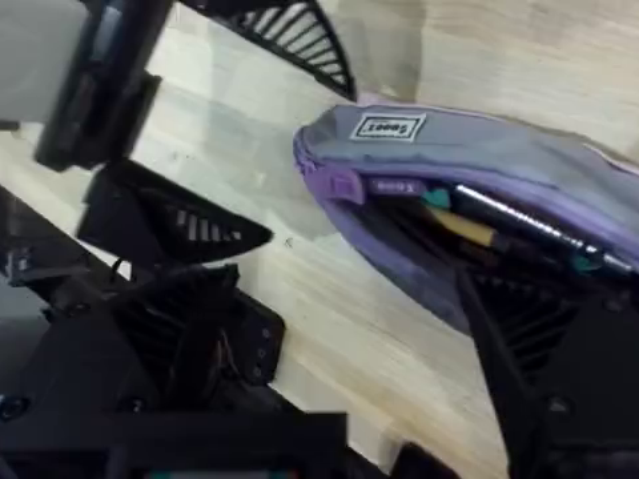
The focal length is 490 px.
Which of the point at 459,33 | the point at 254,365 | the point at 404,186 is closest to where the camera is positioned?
the point at 404,186

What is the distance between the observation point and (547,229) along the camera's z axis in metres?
0.229

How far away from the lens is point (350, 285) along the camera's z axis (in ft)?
1.196

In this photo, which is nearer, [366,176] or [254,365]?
[366,176]

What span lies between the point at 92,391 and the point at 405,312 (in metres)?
0.252

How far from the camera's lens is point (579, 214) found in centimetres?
18.8

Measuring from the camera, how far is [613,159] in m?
0.239

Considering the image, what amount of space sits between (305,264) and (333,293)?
0.033 m

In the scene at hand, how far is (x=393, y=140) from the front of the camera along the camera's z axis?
0.241 m

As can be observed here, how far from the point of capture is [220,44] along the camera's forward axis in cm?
39.9

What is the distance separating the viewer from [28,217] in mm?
1456

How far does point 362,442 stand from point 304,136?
0.253 meters

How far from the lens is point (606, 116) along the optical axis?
0.803 feet

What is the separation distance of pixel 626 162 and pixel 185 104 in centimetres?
34.8

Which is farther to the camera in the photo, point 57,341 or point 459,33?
point 459,33

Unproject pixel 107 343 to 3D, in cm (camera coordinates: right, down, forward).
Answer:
(-5.5, 2.7, 12.9)

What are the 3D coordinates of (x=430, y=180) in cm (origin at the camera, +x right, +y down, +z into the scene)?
(5.1, -2.7, 22.2)

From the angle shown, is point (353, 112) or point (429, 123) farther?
point (353, 112)

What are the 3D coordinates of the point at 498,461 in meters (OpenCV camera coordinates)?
(0.118, 0.147, 0.318)

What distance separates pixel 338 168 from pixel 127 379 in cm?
14.1

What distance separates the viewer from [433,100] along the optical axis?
0.982 feet

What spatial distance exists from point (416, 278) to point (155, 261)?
146mm

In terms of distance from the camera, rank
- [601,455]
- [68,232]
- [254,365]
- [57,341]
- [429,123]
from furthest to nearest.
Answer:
[68,232]
[254,365]
[429,123]
[57,341]
[601,455]
